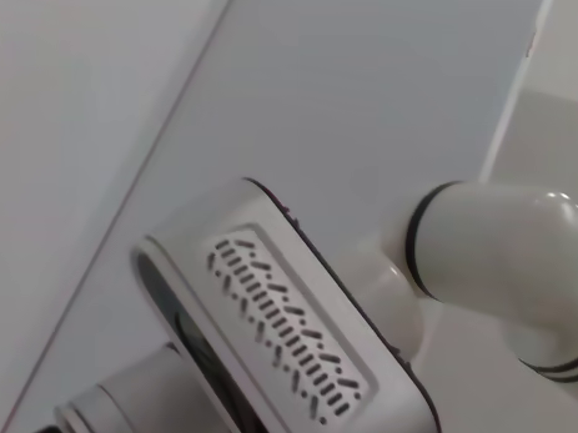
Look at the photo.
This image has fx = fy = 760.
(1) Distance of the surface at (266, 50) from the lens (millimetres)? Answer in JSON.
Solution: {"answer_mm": 982}
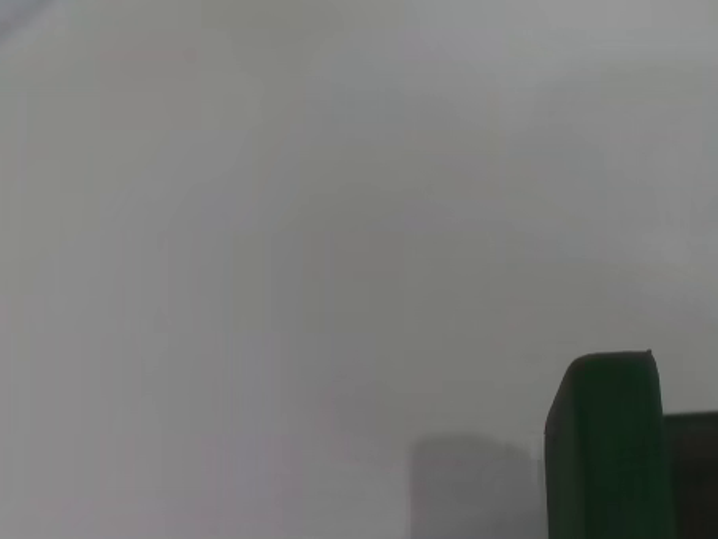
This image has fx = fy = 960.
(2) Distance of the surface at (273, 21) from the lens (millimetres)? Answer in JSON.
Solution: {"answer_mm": 329}
